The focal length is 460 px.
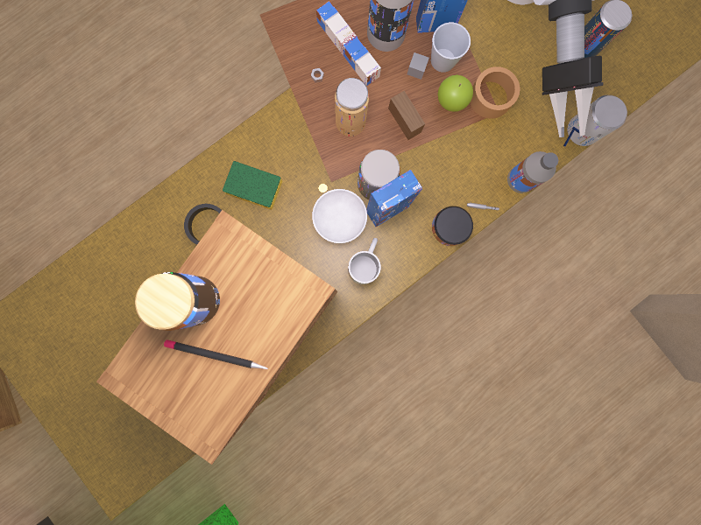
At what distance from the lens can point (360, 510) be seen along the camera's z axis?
6.011ft

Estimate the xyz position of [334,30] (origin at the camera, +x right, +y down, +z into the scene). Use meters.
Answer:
(-0.036, -0.510, 1.003)

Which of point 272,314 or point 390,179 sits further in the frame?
point 390,179

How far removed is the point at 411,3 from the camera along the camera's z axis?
90.0 centimetres

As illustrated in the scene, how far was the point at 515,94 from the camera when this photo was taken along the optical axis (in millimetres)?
994

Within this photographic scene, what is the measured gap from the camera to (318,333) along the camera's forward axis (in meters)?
0.996

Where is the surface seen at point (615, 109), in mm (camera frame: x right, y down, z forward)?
(541, -312, 932)

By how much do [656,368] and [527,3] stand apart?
5.224ft

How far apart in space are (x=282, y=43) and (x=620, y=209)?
5.280 feet

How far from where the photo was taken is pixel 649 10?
106.6 cm

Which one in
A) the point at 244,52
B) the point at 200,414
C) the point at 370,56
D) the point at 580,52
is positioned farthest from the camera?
the point at 244,52

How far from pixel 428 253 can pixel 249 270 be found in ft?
1.641

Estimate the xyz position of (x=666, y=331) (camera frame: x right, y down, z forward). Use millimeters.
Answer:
(1225, 267, 1772)

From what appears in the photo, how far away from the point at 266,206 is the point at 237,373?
45.9 centimetres

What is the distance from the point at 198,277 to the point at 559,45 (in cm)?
77.8

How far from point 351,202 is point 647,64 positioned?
75.8 centimetres

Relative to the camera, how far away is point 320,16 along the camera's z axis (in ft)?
3.305

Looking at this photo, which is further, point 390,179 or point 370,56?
point 370,56

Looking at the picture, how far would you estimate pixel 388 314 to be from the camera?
1.893m

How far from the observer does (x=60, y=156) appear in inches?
75.49

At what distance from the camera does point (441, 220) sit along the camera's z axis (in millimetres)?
984

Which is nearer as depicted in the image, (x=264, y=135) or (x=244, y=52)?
(x=264, y=135)

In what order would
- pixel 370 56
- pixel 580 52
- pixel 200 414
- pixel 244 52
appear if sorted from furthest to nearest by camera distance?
1. pixel 244 52
2. pixel 370 56
3. pixel 580 52
4. pixel 200 414
